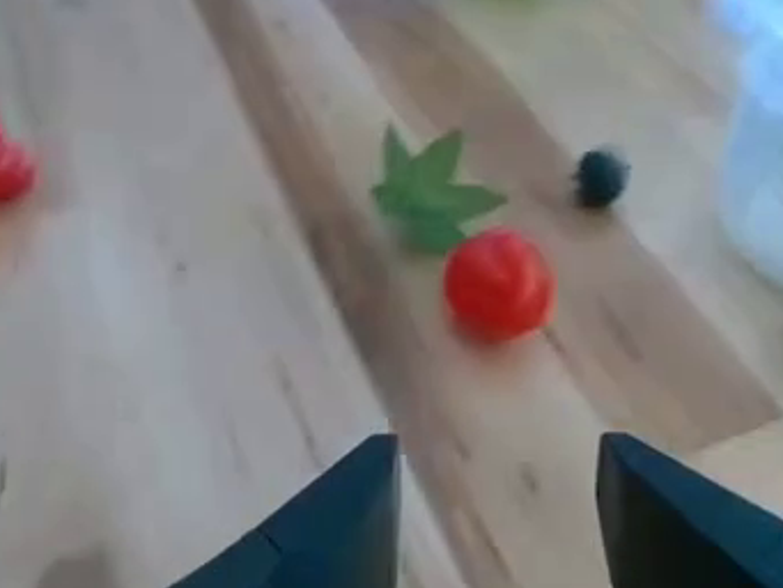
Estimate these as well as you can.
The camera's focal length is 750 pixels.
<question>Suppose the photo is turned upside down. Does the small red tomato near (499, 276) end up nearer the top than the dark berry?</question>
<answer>Yes</answer>
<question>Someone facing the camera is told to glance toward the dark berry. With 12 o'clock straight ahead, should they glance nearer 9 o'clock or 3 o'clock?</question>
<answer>9 o'clock</answer>
